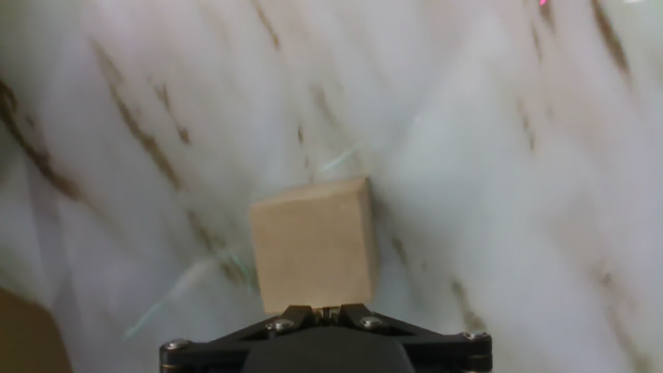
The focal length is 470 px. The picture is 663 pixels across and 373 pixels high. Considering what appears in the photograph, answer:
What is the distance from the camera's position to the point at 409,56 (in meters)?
0.275

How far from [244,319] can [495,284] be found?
0.165 m

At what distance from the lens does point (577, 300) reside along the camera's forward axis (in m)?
0.284

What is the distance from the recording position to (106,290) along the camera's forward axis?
12.88 inches

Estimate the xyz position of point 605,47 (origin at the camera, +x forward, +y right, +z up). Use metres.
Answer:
(0.261, 0.150, 0.075)

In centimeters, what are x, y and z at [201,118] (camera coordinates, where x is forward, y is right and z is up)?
(29.8, -8.5, 4.0)

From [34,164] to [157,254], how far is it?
10.4cm

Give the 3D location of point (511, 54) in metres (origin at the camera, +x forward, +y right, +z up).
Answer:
(0.268, 0.101, 0.073)

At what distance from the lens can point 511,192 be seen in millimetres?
279

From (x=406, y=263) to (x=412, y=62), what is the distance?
123mm

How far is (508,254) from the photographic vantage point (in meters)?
0.285

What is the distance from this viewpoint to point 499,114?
0.898ft

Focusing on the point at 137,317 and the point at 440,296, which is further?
the point at 137,317

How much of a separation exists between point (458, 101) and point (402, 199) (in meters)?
0.067

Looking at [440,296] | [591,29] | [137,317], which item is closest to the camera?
[591,29]

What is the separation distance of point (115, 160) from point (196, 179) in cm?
5.6

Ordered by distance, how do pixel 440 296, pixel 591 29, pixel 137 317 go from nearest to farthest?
pixel 591 29 < pixel 440 296 < pixel 137 317

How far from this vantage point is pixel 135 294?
1.066 feet

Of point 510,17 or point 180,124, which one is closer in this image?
point 510,17

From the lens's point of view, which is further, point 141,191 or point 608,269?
point 141,191

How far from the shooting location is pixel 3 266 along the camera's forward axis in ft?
1.100

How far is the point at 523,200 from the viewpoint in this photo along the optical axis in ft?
0.916

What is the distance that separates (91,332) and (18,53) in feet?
0.643
